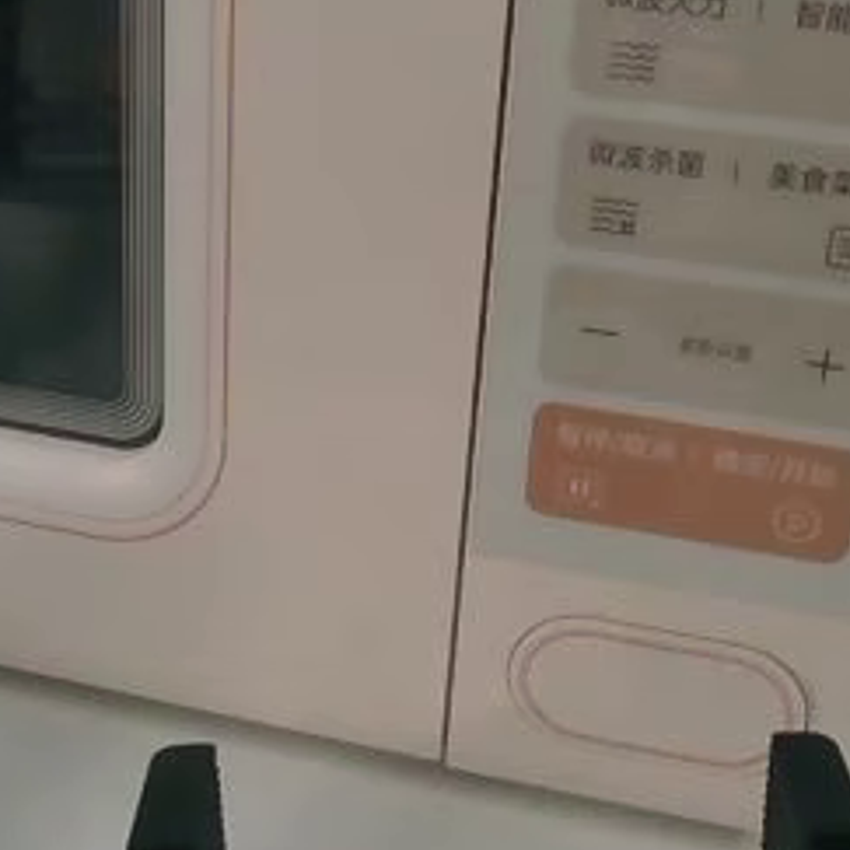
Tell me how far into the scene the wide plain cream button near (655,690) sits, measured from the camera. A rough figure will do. The camera is 0.26 m from the wide plain cream button near (655,690).
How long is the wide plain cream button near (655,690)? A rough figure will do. It's 0.06 m long.
